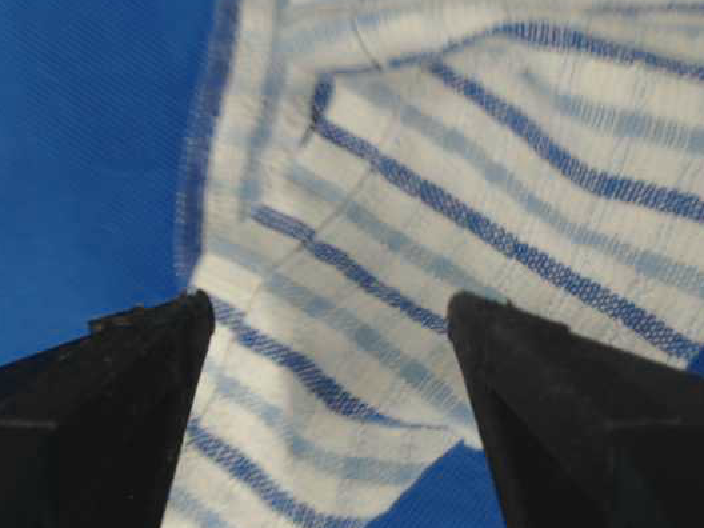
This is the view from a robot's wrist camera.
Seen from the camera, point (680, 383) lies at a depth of 10 centimeters.
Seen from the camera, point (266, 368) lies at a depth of 20 centimeters.
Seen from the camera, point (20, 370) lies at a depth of 10 centimeters.
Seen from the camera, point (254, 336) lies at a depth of 21 centimeters.
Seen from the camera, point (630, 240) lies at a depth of 20 centimeters.
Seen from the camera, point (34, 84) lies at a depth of 22 centimeters.
